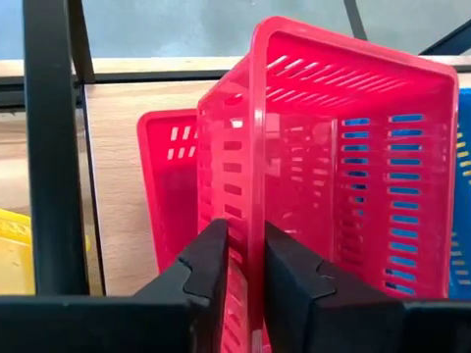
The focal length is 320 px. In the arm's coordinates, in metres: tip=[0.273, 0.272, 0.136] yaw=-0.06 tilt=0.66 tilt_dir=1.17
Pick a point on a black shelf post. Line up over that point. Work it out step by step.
Black shelf post: at (55, 147)
Spot straight below the gripper: (182, 252)
Offset right in the picture ≈ -0.057 m
Offset up in the picture ≈ 0.018 m
Picture right, in the arm's axes = (cos(yaw), sin(yaw)) = (cos(-0.06), sin(-0.06)) = (0.998, -0.060)
Picture up, in the arm's axes = (-sin(yaw), cos(yaw)) = (0.060, 0.998)
Move = offset right · picture right + offset up · picture up = -0.057 · (0.998, -0.060) + 0.018 · (0.060, 0.998) = (-0.056, 0.021) m
Goal = tip + move = (0.273, 0.272) + (-0.056, 0.021) = (0.217, 0.293) m
Length of the move = √((-0.056)² + 0.021²) = 0.060 m
Lined up to begin with (within 0.02 m)? 0.060 ≥ 0.02, so no
